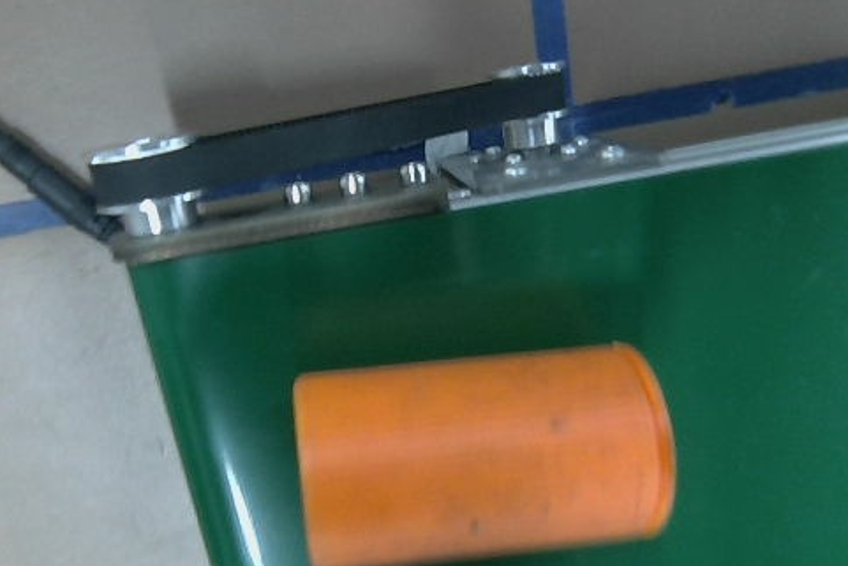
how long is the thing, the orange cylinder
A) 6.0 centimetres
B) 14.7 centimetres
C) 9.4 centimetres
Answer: C)
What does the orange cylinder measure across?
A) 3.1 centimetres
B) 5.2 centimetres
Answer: B)
